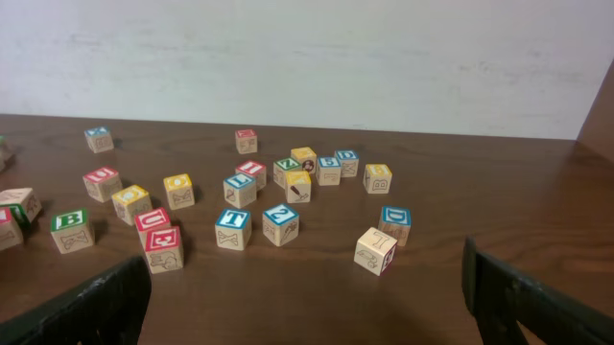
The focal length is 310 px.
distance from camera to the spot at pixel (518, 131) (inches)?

25.2

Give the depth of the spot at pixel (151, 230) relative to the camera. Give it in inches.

12.1

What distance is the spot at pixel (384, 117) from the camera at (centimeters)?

61.9

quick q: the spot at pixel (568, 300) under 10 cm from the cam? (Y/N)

Y

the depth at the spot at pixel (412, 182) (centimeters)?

46.7

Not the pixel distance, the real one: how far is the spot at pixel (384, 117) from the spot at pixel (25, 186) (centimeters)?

58.4

